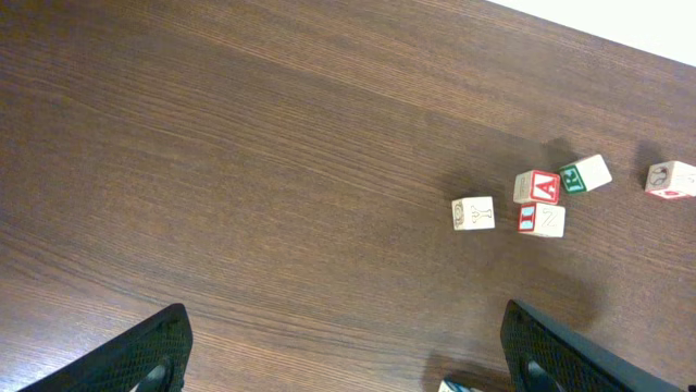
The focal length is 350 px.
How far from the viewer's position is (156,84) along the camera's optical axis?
0.36 meters

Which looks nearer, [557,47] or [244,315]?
[244,315]

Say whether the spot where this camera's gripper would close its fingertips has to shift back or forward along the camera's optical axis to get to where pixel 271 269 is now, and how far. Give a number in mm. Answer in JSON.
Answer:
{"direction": "forward", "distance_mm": 253}

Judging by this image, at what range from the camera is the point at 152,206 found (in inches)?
13.64

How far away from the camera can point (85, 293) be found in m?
0.33

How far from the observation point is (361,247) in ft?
1.18

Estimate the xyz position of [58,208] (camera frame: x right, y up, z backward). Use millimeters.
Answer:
(-282, -11, -339)

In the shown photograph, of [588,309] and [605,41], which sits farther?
[605,41]

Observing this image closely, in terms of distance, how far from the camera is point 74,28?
1.189 ft

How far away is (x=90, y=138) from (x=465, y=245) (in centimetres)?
39.6

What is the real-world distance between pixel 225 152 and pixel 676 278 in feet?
1.66

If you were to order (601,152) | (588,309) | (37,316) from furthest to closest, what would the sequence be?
(601,152) > (588,309) > (37,316)

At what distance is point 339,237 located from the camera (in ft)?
1.18

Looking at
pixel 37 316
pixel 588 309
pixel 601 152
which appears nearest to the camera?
pixel 37 316

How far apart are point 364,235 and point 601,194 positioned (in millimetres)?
270

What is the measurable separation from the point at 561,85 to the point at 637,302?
25.2 cm

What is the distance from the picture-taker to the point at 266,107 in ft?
1.21

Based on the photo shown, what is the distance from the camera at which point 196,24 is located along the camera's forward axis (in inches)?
14.72

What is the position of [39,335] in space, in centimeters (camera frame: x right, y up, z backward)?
(-28.6, -12.9, -32.3)

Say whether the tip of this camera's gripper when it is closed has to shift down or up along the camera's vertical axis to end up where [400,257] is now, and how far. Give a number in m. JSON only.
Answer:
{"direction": "down", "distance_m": 0.028}

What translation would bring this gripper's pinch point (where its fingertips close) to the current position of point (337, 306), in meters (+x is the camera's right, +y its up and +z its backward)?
(-0.010, -0.075, -0.254)

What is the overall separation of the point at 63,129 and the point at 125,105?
63mm

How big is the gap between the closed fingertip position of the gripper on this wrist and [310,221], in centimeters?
26.5

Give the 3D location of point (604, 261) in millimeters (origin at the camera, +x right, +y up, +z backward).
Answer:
(277, -71, -379)

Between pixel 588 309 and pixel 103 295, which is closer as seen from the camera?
pixel 103 295

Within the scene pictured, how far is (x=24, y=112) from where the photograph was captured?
0.35 m

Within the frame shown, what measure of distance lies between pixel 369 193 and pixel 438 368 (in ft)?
0.62
